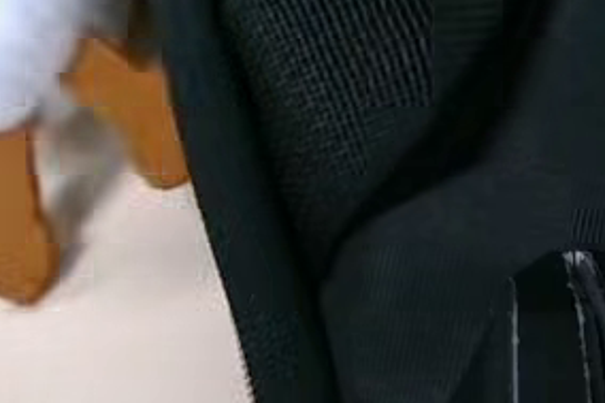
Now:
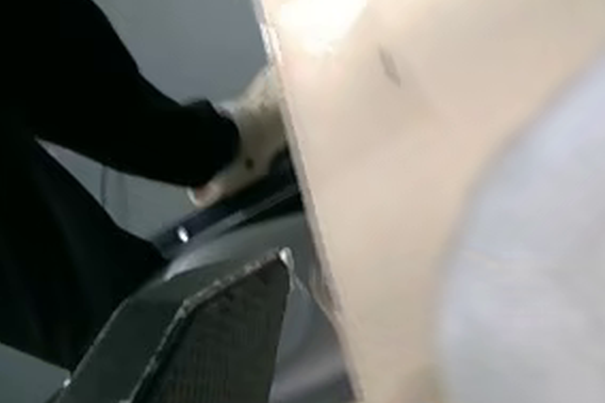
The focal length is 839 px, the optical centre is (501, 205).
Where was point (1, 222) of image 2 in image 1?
out of view
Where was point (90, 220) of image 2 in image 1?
out of view
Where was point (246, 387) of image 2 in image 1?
on the gripper
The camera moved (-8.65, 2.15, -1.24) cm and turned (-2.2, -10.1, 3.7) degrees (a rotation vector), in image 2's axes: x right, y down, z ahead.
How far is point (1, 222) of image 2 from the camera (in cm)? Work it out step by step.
In image 1: out of view, so can't triangulate
Depth ≈ 62.2 cm
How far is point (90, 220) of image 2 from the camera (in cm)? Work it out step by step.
In image 1: out of view, so can't triangulate
Depth ≈ 72.0 cm
